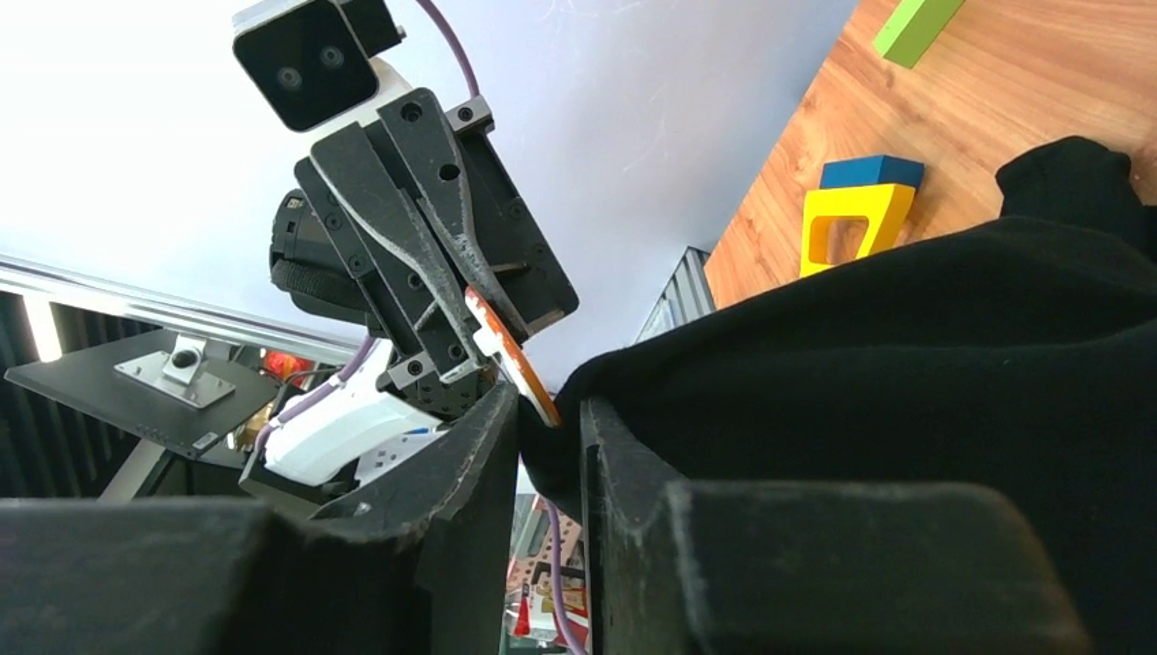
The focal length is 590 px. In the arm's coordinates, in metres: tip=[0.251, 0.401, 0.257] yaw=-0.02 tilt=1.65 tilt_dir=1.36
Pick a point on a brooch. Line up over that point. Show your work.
Brooch: at (516, 362)
Spot straight below the gripper: right of the picture
Offset right in the picture ≈ 0.013 m (measured in the arm's xy plane; from this camera angle, the point appears left of the landing spot)
Offset up in the picture ≈ -0.007 m
Picture right, in the arm's axes = (cos(yaw), sin(yaw)) = (cos(-0.02), sin(-0.02)) = (1.000, -0.020)
Picture up, in the arm's axes = (-sin(yaw), cos(yaw)) = (0.020, 1.000)
Move = offset right × picture right + offset up × picture up = 0.013 × (1.000, -0.020) + (-0.007) × (0.020, 1.000) = (0.013, -0.007) m
Target = tip + move = (0.251, 0.401) + (0.013, -0.007) = (0.264, 0.394) m
Distance to move = √(0.013² + (-0.007)²) = 0.015 m
Lined up before the move (within 0.02 m)? 0.015 < 0.02, so yes
